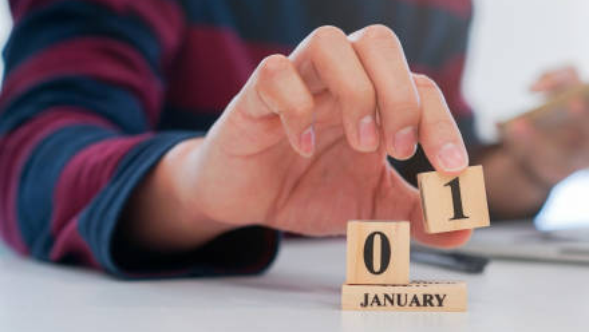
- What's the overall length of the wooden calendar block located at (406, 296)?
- 5.7 cm
